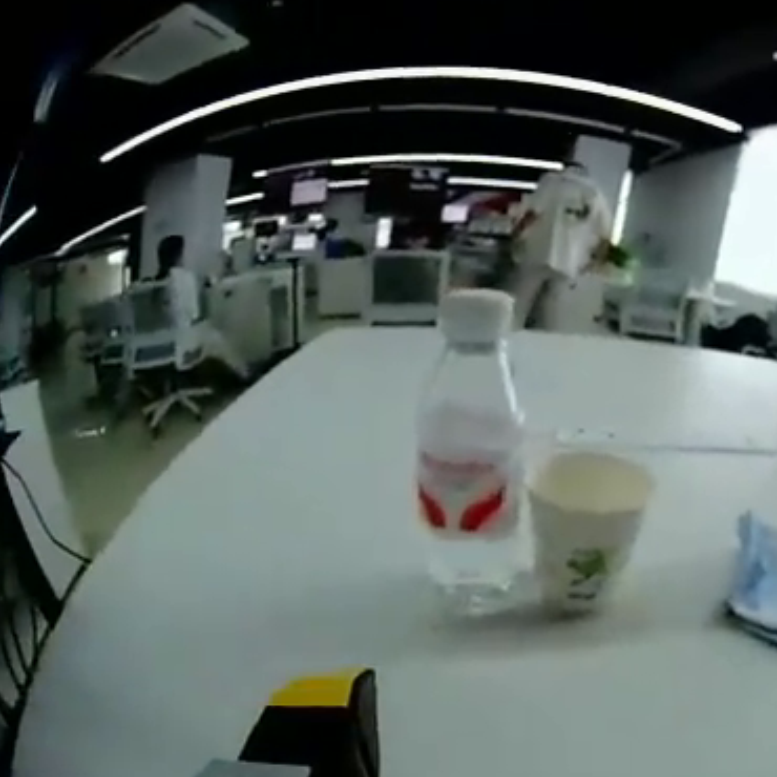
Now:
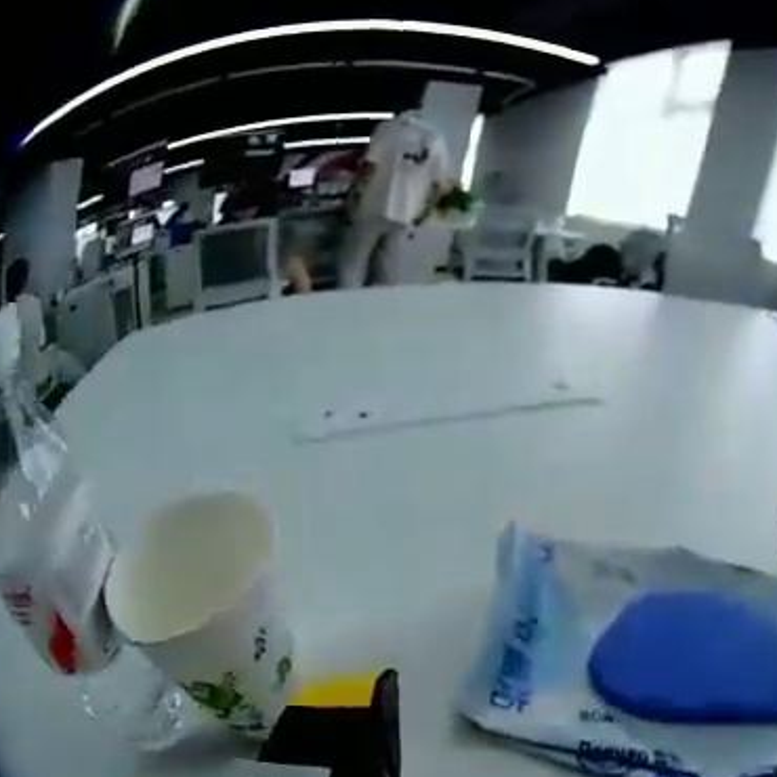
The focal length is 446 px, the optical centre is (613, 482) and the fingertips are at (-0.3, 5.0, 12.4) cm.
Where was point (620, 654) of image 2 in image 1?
out of view
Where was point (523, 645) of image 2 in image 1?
[757, 577]
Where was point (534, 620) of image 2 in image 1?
[761, 566]
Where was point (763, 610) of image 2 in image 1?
out of view
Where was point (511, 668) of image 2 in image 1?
[751, 588]
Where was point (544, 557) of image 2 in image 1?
[764, 535]
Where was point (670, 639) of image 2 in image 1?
out of view
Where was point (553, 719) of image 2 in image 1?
[772, 617]
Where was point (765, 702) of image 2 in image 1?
out of view
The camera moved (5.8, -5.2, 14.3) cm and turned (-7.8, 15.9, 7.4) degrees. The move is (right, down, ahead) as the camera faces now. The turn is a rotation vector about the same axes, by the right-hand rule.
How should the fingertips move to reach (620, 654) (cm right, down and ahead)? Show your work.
Same point in image 1: out of view, so can't triangulate
Depth ≈ 18.7 cm
Right of the camera ≈ 0.3 cm
Down from the camera ≈ 7.6 cm
From the fingertips = (right, down, depth) - fingertips = (0.3, 7.6, 18.7) - (-0.3, 5.0, 12.4) = (0.6, 2.6, 6.3) cm
If I closed now, would that point be between the fingertips? no
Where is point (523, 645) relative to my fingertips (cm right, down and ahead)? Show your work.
Same point in image 1: (757, 577)
Lens distortion: small
With the camera's turn undone = (757, 577) rotated by (7.8, -15.9, -7.4) degrees = (634, 501)
Disparity in y = 501 - 645 = -144 px
Pixels from centre = 501 - 482 = 19 px
Depth = (focal length · move down - pixels from centre · move ahead) / disparity = (446 · (-5.2) - 19 · 14.3) / (-144) = (-2319.2 - 271.7) / (-144) = -2590.9 / (-144) = 18.0 cm
Right of the camera ≈ -3.9 cm
Down from the camera ≈ 7.0 cm
From the fingertips = (right, down, depth) - fingertips = (-3.9, 7.0, 18.0) - (-0.3, 5.0, 12.4) = (-3.6, 2.0, 5.6) cm
If I closed now, would that point be between the fingertips? no
